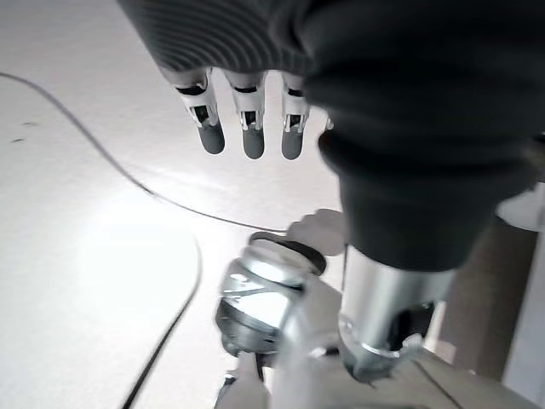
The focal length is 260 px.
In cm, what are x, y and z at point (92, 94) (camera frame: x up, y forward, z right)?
(30.1, 61.9, -41.3)

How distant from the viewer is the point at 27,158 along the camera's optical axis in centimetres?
61.8

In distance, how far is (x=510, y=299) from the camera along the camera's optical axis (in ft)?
2.172

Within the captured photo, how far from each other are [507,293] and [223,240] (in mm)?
724

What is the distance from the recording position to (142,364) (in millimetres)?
625

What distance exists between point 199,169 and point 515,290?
2.766 ft

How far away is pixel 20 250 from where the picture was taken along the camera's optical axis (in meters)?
0.620

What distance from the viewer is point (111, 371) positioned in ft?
2.053

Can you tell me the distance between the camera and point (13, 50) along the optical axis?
24.08 inches

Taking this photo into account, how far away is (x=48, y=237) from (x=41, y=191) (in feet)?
0.359

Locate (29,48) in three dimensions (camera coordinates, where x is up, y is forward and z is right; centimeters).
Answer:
(40.7, 61.3, -56.0)

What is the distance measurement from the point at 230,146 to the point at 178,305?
0.405 meters

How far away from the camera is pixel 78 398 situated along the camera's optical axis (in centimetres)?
62.5

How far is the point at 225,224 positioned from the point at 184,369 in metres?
0.359

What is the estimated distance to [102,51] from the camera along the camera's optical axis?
0.622m

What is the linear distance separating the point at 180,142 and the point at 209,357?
1.697 ft

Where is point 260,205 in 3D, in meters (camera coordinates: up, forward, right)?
(0.044, 0.645, -0.022)

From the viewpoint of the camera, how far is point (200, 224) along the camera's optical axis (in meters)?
0.632
